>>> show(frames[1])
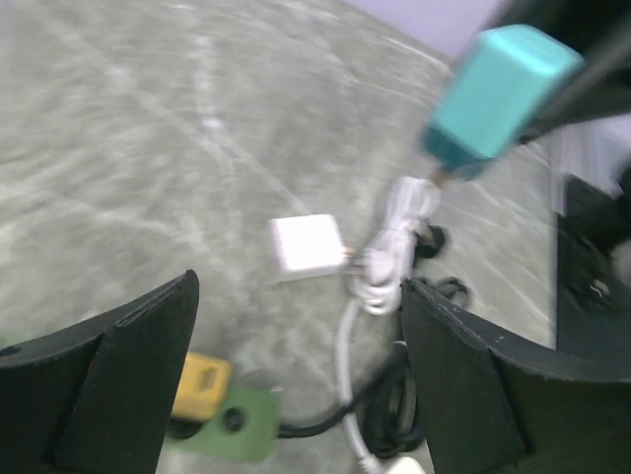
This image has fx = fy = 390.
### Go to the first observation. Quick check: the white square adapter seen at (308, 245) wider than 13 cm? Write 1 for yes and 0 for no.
0

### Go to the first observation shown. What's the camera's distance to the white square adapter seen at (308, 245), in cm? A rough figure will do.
Approximately 34 cm.

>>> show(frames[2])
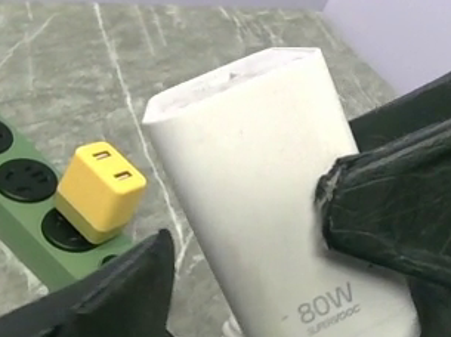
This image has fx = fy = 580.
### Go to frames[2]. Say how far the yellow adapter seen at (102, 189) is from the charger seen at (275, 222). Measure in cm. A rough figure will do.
~25 cm

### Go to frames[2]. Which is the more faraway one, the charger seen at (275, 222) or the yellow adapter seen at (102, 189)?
The yellow adapter is more distant.

